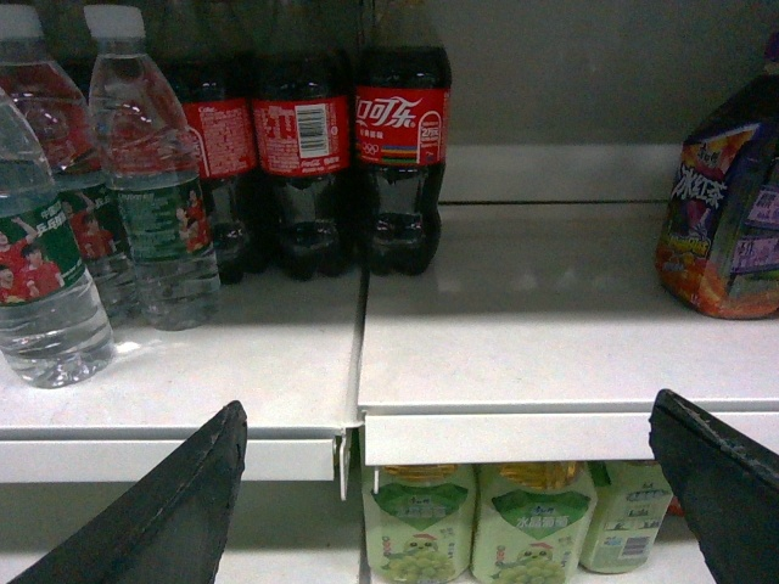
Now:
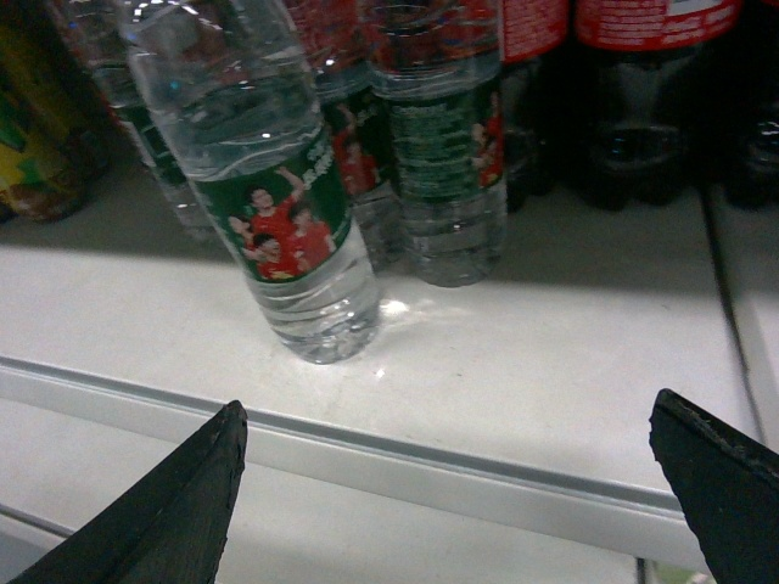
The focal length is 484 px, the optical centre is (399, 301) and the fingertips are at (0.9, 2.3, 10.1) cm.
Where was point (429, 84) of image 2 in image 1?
[142, 180]
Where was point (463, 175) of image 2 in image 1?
[172, 242]
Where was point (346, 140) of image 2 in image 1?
[85, 217]
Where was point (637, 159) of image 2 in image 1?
[310, 244]
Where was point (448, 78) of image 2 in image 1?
[156, 177]
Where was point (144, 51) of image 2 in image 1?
out of view
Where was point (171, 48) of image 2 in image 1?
out of view
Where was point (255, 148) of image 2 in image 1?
out of view
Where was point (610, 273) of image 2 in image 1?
[291, 315]
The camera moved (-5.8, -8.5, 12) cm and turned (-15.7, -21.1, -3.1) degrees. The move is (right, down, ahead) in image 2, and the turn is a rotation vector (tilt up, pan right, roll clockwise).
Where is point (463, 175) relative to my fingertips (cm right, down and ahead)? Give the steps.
Same point in image 1: (172, 242)
Lens distortion: small
Without the rotation = (172, 242) rotated by (15.7, 21.1, 3.1) degrees = (364, 103)
Shift in x = 364 - 463 = -99 px
Pixels from centre = 364 - 399 = -35 px
Depth = (focal length * move right - pixels from centre * move ahead) / shift = (484 * (-5.8) - (-35) * 12) / (-99) = (-2807.2 - (-420)) / (-99) = -2387.2 / (-99) = 24.1 cm
Right of the camera = (x - centre x) * depth / focal length = (463 - 399) * 24.1 / 484 = 3.2 cm
Down from the camera = (y - centre y) * depth / focal length = (175 - 301) * 24.1 / 484 = -6.3 cm
From the fingertips = (right, down, depth) - fingertips = (3.2, -6.3, 24.1) - (0.9, 2.3, 10.1) = (2.3, -8.6, 14.0) cm
Between the fingers? no
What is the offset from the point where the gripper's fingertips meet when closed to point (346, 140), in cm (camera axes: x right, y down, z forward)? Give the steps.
Same point in image 1: (85, 217)
Lens distortion: small
Without the rotation = (85, 217) rotated by (15.7, 21.1, 3.1) degrees = (290, 81)
Shift in y = 81 - 140 = -59 px
Pixels from centre = 81 - 301 = -220 px
Depth = (focal length * move down - pixels from centre * move ahead) / shift = (484 * (-8.5) - (-220) * 12) / (-59) = (-4114 - (-2640)) / (-59) = -1474 / (-59) = 25.0 cm
Right of the camera = (x - centre x) * depth / focal length = (346 - 399) * 25.0 / 484 = -2.7 cm
Down from the camera = (y - centre y) * depth / focal length = (140 - 301) * 25.0 / 484 = -8.3 cm
From the fingertips = (right, down, depth) - fingertips = (-2.7, -8.3, 25.0) - (0.9, 2.3, 10.1) = (-3.6, -10.6, 14.9) cm
Between the fingers? no
